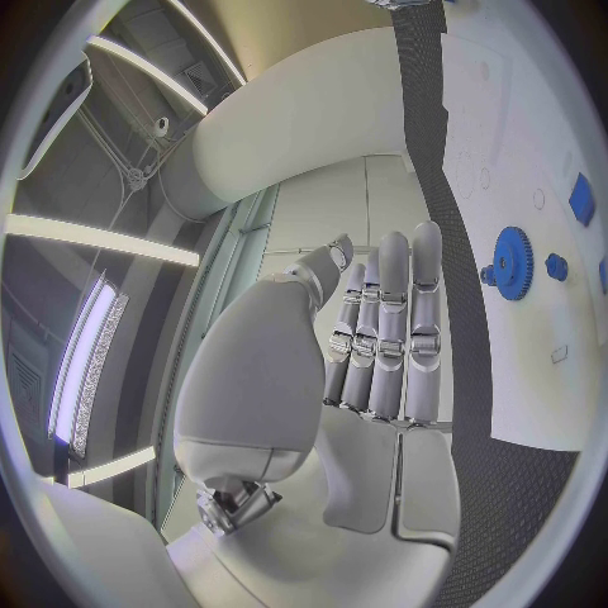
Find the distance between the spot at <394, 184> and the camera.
45.1 inches

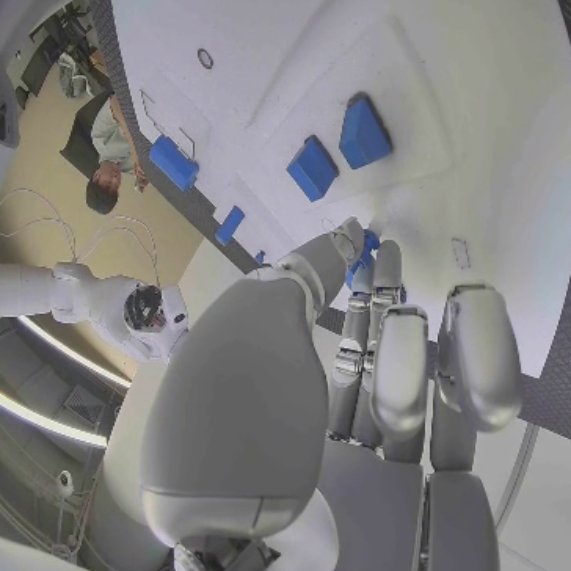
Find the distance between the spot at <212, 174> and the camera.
9.4 inches

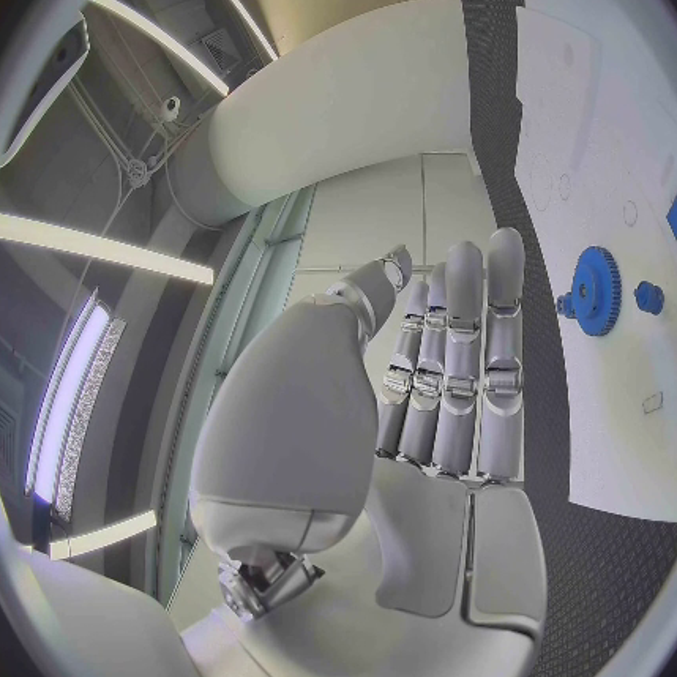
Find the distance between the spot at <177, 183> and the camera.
54.6 inches

